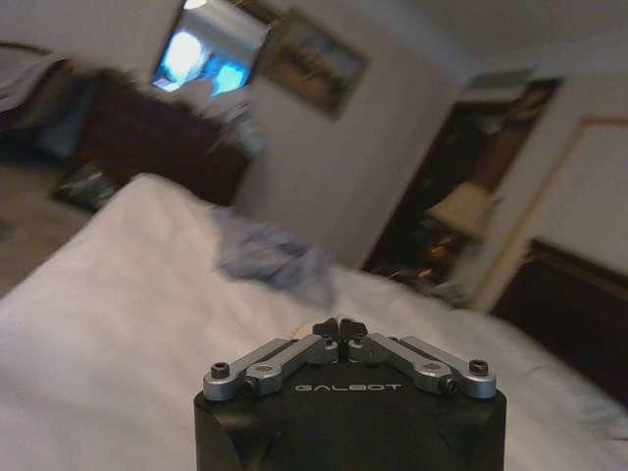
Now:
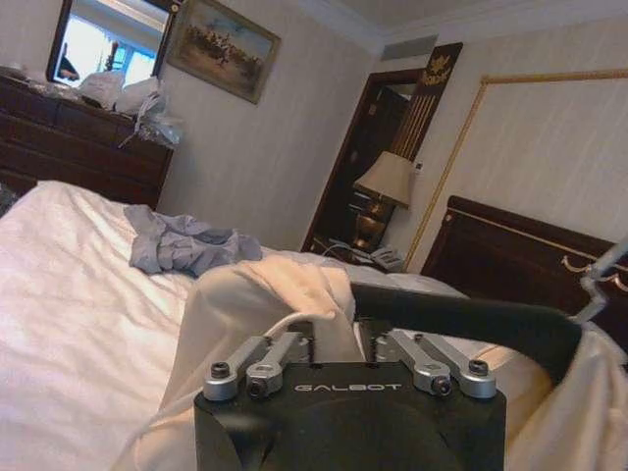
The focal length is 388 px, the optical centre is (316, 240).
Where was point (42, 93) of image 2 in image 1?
[142, 95]
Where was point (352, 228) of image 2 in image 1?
[420, 255]
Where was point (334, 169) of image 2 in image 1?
[404, 193]
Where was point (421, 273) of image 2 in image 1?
[491, 313]
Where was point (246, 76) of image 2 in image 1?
[331, 93]
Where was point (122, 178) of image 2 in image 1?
[202, 178]
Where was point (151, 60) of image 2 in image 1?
[241, 71]
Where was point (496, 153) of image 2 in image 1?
[590, 198]
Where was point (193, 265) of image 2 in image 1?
[274, 276]
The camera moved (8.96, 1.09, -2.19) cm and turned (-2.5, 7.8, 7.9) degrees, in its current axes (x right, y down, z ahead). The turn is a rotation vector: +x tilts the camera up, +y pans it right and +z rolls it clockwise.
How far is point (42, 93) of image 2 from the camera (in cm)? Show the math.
In image 1: (142, 95)
Lens distortion: small
Without the rotation = (142, 95) rotated by (2.5, -7.8, -7.9) degrees = (48, 95)
Disparity in x = 48 - 42 = 6 px, too small to triangulate
Estimated depth ≈ 244.2 cm
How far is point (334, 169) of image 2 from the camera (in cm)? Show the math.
In image 1: (404, 193)
Lens distortion: small
Without the rotation = (404, 193) rotated by (2.5, -7.8, -7.9) degrees = (342, 169)
Disparity in x = 342 - 334 = 8 px, too small to triangulate
Estimated depth ≈ 396.3 cm
